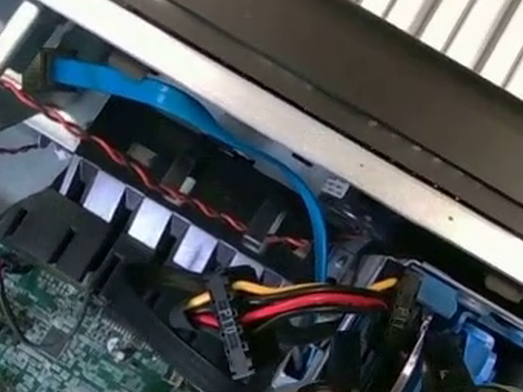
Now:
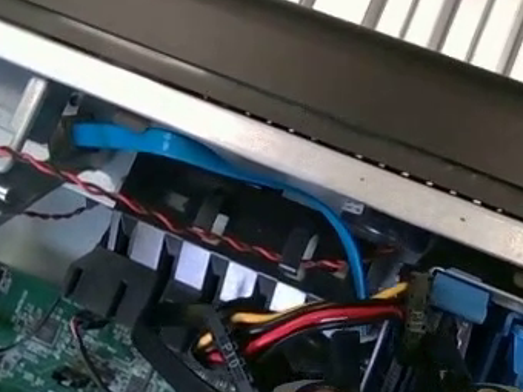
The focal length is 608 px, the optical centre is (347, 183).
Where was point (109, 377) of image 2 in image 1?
[27, 325]
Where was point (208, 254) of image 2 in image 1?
[169, 214]
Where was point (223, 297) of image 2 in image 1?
[177, 259]
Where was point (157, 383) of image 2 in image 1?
[79, 338]
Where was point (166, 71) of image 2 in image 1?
[177, 23]
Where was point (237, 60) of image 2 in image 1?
[254, 26]
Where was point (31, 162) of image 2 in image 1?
[13, 91]
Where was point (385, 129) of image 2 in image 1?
[391, 121]
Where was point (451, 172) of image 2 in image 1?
[447, 172]
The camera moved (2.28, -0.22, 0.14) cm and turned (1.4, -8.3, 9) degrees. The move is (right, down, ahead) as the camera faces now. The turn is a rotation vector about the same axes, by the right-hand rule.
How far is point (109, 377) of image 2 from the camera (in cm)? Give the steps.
Match in image 1: (27, 325)
Lens distortion: small
Corrected for the turn = (27, 325) rotated by (-1.4, 8.3, -9) degrees = (155, 371)
Parallax in x = 155 - 109 = 46 px
Pixels from centre = 155 - 347 = -192 px
Depth = (focal length * move right - pixels from centre * move ahead) / parallax = (608 * 2.28 - (-192) * 0.14) / 46 = (1386.24 - (-26.88)) / 46 = 1413.12 / 46 = 30.7 cm
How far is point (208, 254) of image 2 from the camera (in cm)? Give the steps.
Match in image 1: (169, 214)
Lens distortion: small
Corrected for the turn = (169, 214) rotated by (-1.4, 8.3, -9) degrees = (269, 248)
Parallax in x = 269 - 208 = 61 px
Pixels from centre = 269 - 347 = -78 px
Depth = (focal length * move right - pixels from centre * move ahead) / parallax = (608 * 2.28 - (-78) * 0.14) / 61 = (1386.24 - (-10.92)) / 61 = 1397.16 / 61 = 22.9 cm
